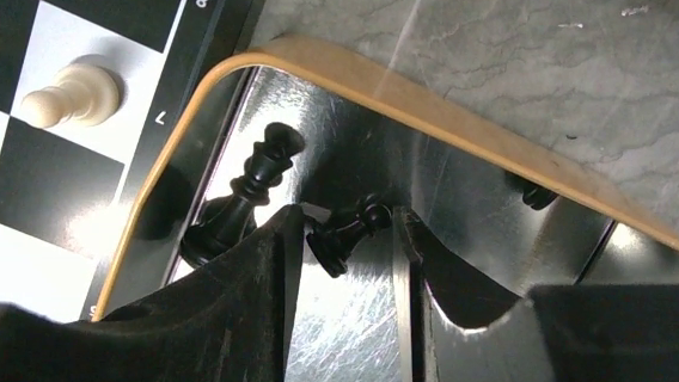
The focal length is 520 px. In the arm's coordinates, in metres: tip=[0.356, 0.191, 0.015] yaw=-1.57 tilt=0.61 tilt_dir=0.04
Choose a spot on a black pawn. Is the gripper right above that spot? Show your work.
Black pawn: at (334, 239)
Where the gripper would land: (347, 219)
Error right in the picture ≈ -0.004 m
Error up in the picture ≈ -0.005 m
Picture right, in the arm's axes = (cos(yaw), sin(yaw)) = (cos(-1.57), sin(-1.57)) = (0.001, -1.000)
Picture up, in the arm's axes = (-sin(yaw), cos(yaw)) = (1.000, 0.001)
Move = error right × picture right + error up × picture up = -0.004 × (0.001, -1.000) + (-0.005) × (1.000, 0.001) = (-0.005, 0.004) m
New position = tip + move = (0.356, 0.191) + (-0.005, 0.004) = (0.351, 0.195) m
Length of the move = √((-0.005)² + 0.004²) = 0.006 m
Lined up (within 0.02 m)? 0.006 < 0.02, so yes
